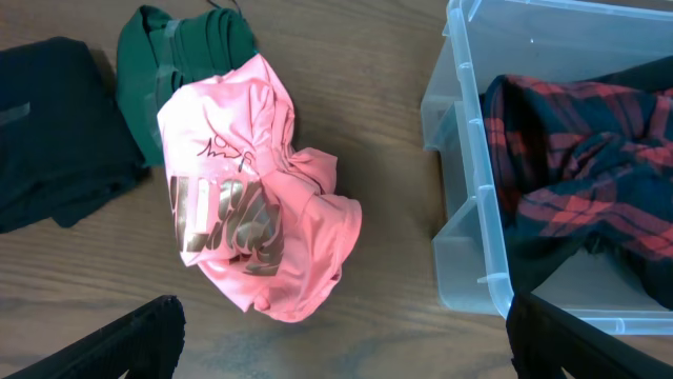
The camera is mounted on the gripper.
1. is the pink garment at (267,227) narrow enough for a gripper opening of 0.3m?
yes
2. Regarding the picture, is the pink garment at (267,227) down or up from the green garment at (174,52)?
down
3. Which horizontal direction must the green garment at (174,52) itself travel to be centred in the picture?
right
